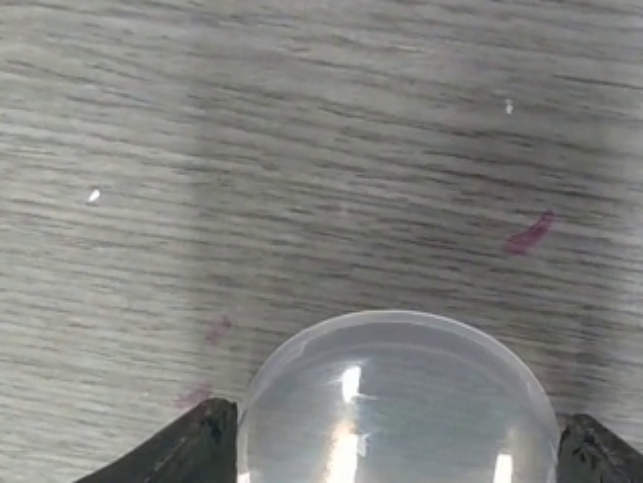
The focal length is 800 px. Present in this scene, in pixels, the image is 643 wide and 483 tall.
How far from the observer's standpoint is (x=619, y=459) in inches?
4.42

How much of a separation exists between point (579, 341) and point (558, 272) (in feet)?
0.046

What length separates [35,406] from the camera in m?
0.168

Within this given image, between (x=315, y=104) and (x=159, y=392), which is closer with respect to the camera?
(x=315, y=104)

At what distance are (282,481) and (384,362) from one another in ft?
0.103

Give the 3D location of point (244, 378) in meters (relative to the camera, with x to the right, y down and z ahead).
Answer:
(-0.015, 0.027, 0.157)

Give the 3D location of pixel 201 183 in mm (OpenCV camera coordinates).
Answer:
(-21, -10, 148)

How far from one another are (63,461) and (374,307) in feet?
0.251

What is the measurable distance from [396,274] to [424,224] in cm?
1.1

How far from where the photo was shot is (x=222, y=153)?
14.6cm

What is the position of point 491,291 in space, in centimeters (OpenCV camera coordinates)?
(3.1, 0.9, 14.3)

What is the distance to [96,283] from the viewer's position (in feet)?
0.517

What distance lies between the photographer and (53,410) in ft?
0.549

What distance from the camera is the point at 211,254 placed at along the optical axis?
0.152 meters

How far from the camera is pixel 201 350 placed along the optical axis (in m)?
0.157

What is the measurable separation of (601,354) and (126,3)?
10.3 centimetres

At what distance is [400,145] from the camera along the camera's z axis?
0.457ft

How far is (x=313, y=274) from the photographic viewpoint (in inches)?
5.86

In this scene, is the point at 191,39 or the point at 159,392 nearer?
the point at 191,39

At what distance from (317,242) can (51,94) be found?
0.053 meters

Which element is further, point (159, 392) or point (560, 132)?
point (159, 392)
